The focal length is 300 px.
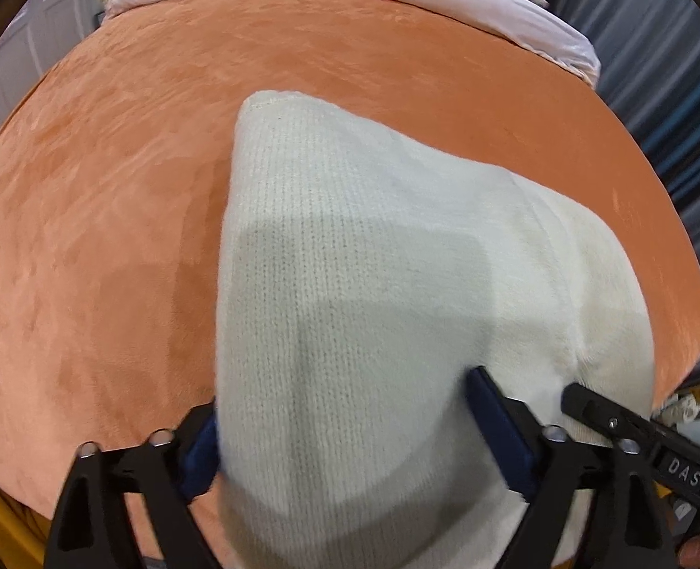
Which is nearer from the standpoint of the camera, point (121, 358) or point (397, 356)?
point (397, 356)

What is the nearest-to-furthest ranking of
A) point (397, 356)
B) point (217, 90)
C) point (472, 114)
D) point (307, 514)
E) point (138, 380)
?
point (307, 514)
point (397, 356)
point (138, 380)
point (217, 90)
point (472, 114)

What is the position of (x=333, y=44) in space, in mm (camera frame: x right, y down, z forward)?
(-25, -330, 304)

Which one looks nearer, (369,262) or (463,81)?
(369,262)

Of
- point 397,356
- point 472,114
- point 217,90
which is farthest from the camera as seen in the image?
point 472,114

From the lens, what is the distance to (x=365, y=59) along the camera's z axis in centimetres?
29.6

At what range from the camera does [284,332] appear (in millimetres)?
88

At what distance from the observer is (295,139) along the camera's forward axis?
12.0 cm

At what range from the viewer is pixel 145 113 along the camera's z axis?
7.90 inches

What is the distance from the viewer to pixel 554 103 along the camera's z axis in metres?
0.410

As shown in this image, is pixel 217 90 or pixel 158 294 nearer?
pixel 158 294

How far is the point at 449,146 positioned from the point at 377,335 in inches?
8.91

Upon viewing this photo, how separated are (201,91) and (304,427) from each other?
30.8 cm

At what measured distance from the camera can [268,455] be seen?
0.245ft

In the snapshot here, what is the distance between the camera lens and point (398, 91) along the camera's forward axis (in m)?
0.276

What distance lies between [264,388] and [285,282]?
0.034 metres

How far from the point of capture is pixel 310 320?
9.0cm

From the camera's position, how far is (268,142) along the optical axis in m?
0.118

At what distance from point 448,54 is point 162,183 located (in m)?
0.485

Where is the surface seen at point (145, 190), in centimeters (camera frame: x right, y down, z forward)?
(-14.9, -6.9, 16.8)

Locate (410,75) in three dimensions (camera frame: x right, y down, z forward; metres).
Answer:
(0.074, -0.269, 0.302)

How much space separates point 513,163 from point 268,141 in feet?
0.894

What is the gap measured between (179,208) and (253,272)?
117 millimetres
